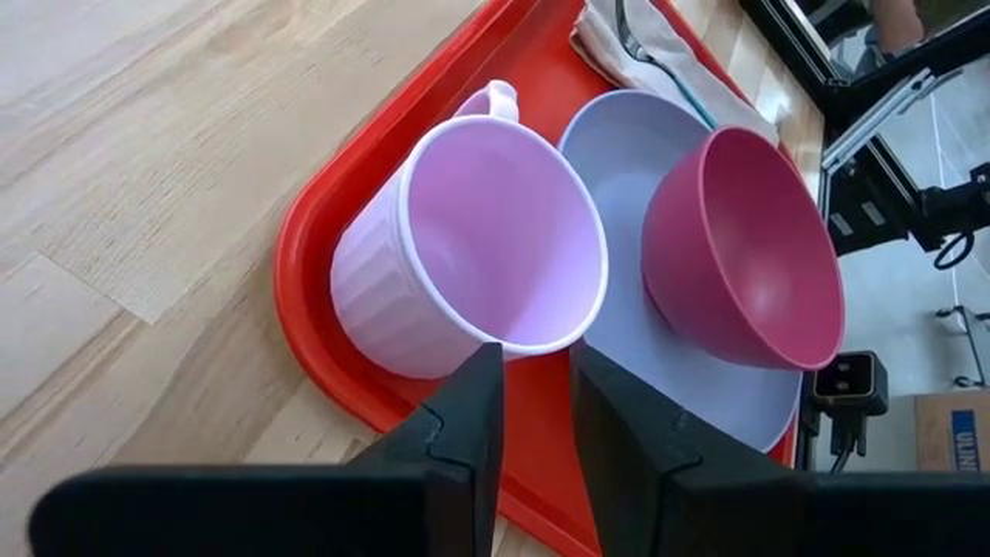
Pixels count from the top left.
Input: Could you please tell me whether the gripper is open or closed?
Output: It is open.
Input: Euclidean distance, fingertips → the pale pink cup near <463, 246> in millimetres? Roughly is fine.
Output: About 145 millimetres from the pale pink cup near <463, 246>.
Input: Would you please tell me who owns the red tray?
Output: Sorry, I can't tell from the photo.
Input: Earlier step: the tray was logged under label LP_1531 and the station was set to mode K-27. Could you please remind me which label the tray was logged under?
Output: It was LP_1531.
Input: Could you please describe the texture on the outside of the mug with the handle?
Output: Its outer side has molded, flat vertical facets.
